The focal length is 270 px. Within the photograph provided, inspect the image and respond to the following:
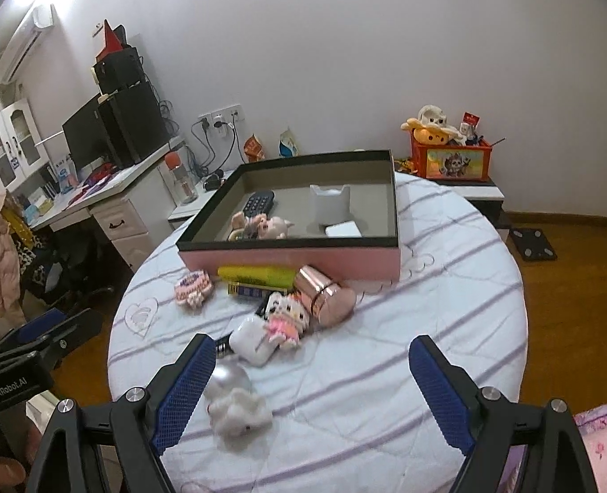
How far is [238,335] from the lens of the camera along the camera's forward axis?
24.8 cm

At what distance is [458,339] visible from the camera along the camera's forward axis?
8.44 inches

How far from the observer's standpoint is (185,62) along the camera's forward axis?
1045mm

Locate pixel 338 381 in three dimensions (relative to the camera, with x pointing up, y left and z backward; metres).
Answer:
(-0.116, -0.030, -0.214)

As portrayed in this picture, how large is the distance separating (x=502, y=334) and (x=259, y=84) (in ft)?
4.26

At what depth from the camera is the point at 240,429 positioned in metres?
0.18

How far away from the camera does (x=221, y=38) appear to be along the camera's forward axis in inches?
37.63

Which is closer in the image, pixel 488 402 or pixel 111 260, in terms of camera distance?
pixel 488 402

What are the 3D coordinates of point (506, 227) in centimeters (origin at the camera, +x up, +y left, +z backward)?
(9.6, -84.4, -91.8)

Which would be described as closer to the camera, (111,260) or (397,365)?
(397,365)

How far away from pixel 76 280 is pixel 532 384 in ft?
7.79

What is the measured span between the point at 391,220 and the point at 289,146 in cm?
93.2

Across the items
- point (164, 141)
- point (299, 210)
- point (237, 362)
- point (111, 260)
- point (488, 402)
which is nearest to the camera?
point (488, 402)

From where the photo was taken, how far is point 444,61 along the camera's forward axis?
34.49 inches

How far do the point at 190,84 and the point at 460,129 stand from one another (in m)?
1.31

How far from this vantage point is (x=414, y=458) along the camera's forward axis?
147 millimetres

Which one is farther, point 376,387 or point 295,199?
point 295,199

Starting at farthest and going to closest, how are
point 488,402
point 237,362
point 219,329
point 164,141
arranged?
1. point 164,141
2. point 219,329
3. point 237,362
4. point 488,402

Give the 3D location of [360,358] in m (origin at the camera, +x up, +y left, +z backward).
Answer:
(-0.100, -0.051, -0.228)

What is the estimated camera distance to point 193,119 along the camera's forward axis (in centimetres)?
125.5

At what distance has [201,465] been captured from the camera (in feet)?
0.56

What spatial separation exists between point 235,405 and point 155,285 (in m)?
0.27

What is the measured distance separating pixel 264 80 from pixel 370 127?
540 millimetres
